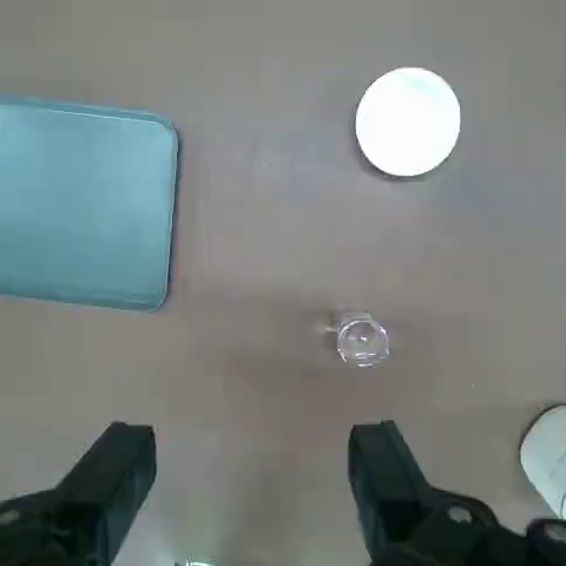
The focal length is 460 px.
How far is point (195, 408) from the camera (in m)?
0.63
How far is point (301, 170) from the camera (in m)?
0.57
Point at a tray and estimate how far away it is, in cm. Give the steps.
Pixel: (46, 195)
Opposite edges: (24, 297), (46, 100)
Size in the image = sqrt((46 - 24)^2 + (297 - 100)^2) = 198 px
Real size: about 25.6 cm
Distance from the camera = focal length * real size / size in the image = 460 * 25.6 / 198 = 59.5 cm
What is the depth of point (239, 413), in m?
0.63
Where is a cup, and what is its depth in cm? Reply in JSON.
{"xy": [362, 340], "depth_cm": 61.1}
